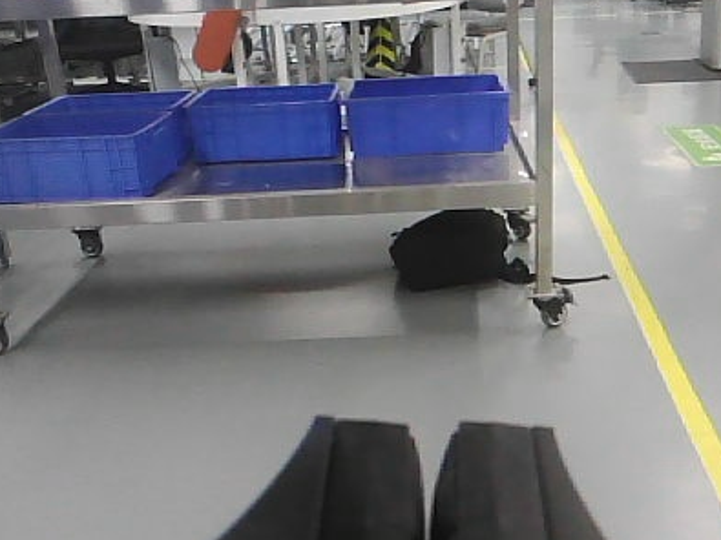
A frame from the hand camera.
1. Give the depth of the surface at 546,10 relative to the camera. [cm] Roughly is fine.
200 centimeters.
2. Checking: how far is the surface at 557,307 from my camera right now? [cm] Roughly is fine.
221 centimeters.
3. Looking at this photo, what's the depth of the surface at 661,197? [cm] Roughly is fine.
319 centimeters.
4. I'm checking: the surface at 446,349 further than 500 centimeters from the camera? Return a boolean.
False
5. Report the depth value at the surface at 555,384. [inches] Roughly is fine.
78 inches.
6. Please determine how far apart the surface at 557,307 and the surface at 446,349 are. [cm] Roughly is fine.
30 centimeters.
